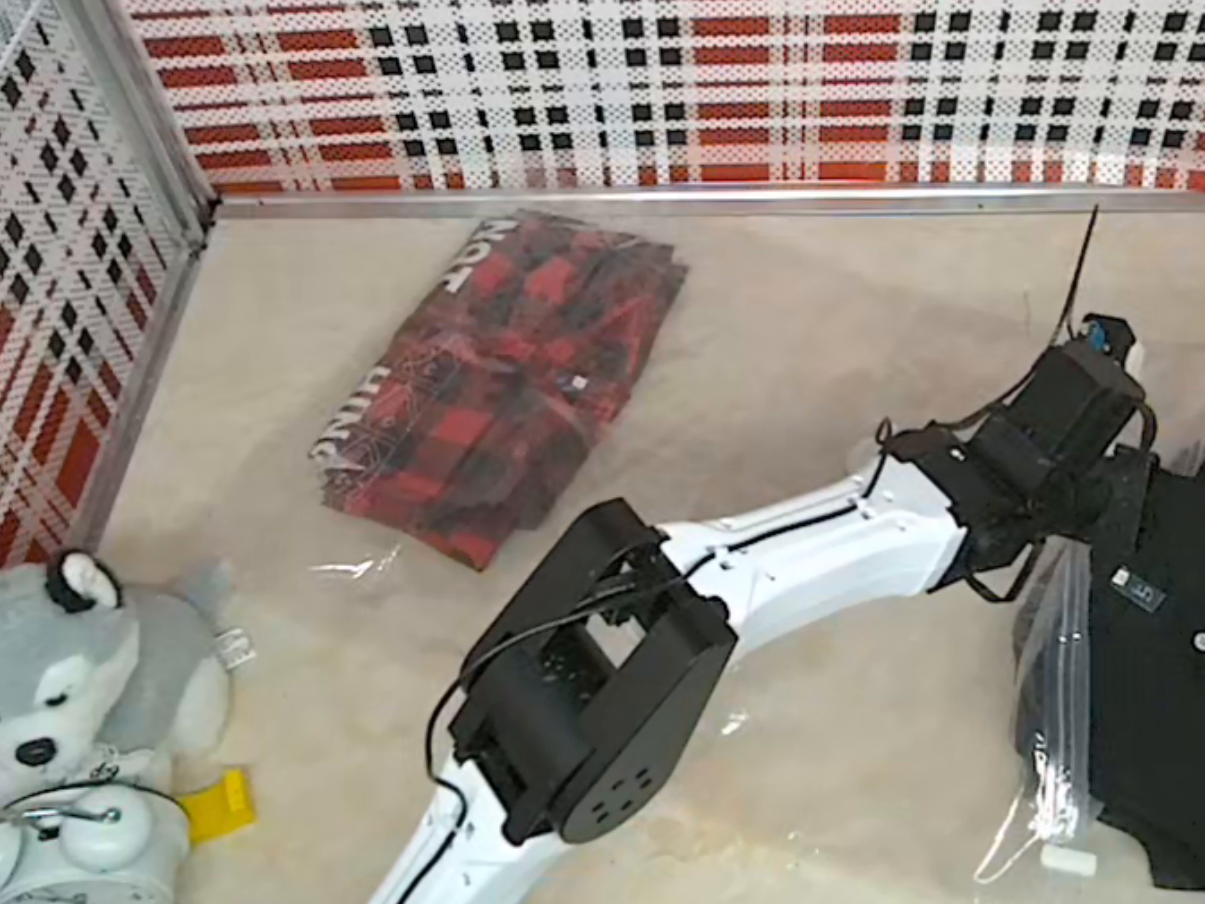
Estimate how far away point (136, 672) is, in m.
0.798
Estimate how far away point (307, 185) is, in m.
1.276
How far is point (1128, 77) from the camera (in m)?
1.203
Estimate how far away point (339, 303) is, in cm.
117.9
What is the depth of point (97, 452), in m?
1.121
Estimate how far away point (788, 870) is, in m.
0.849
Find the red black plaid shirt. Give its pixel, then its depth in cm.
(466, 421), 103.9 cm
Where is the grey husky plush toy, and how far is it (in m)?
(58, 672), 0.743 m
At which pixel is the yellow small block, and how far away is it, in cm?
(230, 808), 85.5 cm
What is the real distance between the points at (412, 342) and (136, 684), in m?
0.365
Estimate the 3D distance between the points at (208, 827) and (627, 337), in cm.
47.1
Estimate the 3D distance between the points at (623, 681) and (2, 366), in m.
0.678
